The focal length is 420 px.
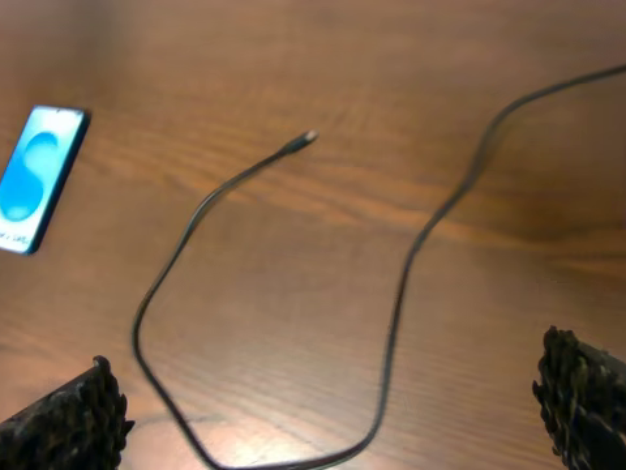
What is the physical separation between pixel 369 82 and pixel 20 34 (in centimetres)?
43.5

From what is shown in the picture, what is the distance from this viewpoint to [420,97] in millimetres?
375

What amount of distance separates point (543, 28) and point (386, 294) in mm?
274

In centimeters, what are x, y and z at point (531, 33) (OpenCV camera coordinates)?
(19.3, -17.8, 36.9)

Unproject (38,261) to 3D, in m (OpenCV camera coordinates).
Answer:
(-0.269, 0.026, 0.414)

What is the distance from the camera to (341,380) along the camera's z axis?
32.6 cm

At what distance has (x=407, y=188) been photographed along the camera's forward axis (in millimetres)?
355

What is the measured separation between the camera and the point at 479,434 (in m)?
0.296

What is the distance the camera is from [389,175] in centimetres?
36.1

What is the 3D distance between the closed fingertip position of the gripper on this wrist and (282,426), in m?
0.258

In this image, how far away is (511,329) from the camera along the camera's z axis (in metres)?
0.310

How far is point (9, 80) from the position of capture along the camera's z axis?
1.606ft

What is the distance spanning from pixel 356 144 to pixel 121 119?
0.817 ft

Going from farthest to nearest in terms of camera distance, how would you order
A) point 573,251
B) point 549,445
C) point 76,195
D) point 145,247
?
point 76,195, point 145,247, point 573,251, point 549,445

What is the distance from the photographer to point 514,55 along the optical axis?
36.7 cm

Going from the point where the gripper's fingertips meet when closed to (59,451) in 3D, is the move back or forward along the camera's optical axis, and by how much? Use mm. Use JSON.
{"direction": "back", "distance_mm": 22}

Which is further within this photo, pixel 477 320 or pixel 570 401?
pixel 477 320

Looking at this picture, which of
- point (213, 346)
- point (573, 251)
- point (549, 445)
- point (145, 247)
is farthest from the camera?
point (145, 247)

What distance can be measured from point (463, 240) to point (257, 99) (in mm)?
232

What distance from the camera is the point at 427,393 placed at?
310 mm

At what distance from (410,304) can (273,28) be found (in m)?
0.306

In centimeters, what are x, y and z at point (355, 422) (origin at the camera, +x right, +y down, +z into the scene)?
(3.2, 14.0, 31.6)

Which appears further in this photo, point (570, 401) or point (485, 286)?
point (485, 286)

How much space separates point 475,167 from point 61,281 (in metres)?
0.390

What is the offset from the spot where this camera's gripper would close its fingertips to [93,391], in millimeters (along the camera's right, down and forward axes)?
(-44, -4, -12)

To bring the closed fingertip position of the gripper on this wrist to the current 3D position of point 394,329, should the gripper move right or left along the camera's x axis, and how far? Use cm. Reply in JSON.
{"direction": "right", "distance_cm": 6.3}
